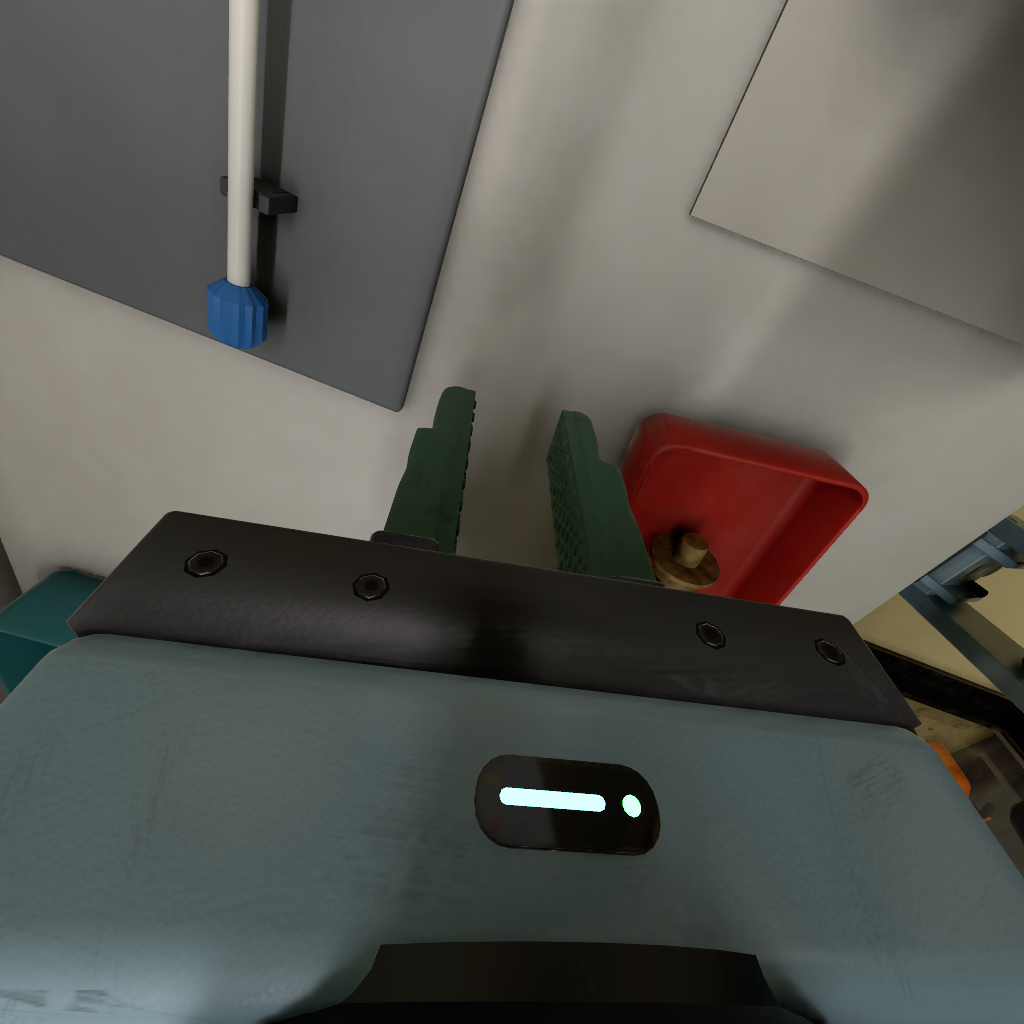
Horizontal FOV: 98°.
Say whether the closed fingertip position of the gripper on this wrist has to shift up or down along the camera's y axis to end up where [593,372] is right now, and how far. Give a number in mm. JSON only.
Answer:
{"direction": "up", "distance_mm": 41}

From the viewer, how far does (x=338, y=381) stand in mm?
227

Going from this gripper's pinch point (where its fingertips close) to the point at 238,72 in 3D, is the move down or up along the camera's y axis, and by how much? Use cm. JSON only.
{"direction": "up", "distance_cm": 10.9}

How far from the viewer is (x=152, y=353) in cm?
23.5

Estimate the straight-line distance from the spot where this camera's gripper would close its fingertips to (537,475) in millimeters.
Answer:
113

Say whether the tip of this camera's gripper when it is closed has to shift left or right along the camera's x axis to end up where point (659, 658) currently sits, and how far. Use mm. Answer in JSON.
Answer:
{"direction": "right", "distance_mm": 20}

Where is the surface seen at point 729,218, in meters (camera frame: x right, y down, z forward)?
(0.089, -0.119, 0.179)

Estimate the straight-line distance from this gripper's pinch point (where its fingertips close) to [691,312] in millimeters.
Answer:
117

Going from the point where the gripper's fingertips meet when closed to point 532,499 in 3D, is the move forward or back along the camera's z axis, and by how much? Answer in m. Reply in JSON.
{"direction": "forward", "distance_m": 0.123}

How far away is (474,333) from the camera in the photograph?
0.710 feet

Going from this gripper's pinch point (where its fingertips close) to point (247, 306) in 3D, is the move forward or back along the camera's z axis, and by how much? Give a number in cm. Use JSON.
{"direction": "forward", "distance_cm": 2.7}

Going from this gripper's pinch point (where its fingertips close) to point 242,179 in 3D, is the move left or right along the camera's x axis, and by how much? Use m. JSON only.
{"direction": "left", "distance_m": 0.095}

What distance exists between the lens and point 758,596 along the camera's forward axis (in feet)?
0.891

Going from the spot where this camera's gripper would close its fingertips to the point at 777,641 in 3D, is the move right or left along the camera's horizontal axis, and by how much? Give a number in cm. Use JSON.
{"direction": "right", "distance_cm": 4.1}

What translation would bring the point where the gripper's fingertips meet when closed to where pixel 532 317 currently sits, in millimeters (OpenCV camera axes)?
(9, -63, 60)

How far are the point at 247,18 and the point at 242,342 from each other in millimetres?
99

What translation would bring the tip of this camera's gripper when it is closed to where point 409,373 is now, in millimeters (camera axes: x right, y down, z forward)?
(-52, -41, 73)

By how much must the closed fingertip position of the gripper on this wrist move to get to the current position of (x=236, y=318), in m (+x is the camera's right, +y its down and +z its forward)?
(-0.112, -0.049, 0.028)
